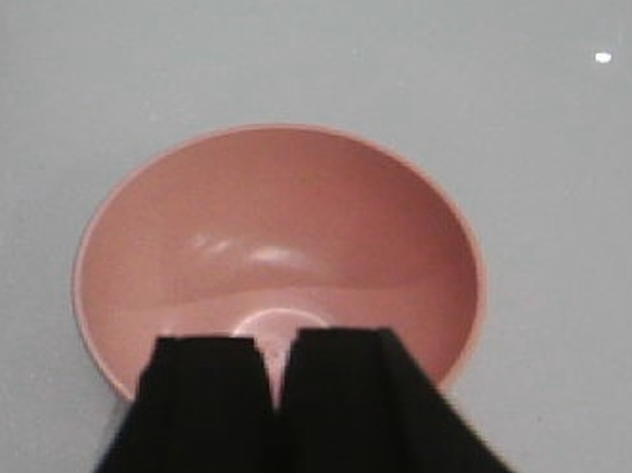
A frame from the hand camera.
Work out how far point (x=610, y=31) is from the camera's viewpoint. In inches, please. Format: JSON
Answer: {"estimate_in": 19.8}
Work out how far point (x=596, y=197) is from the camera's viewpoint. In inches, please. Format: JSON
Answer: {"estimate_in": 16.8}
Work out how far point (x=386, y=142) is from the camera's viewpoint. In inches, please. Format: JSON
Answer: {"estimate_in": 17.5}
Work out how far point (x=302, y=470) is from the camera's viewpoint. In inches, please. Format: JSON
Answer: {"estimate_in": 3.7}
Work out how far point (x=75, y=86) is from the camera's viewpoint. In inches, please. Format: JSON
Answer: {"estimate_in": 18.3}
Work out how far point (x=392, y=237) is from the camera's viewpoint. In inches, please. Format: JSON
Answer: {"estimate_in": 15.1}
